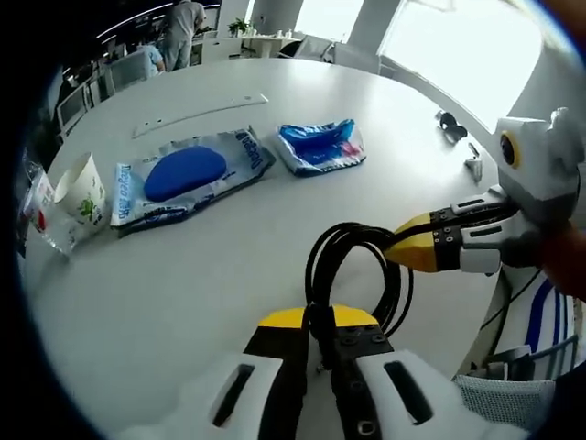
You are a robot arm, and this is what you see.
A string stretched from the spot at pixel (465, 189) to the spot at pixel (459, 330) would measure 36.8 cm.
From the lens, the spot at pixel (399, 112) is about 54.1 cm away.
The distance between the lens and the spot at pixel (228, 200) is 19.8 cm.
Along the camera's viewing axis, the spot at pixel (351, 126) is 27.3 cm out.
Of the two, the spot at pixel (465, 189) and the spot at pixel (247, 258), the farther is the spot at pixel (465, 189).
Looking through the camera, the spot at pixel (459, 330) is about 17.1 cm away.
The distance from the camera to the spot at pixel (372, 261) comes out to 19.9 cm.
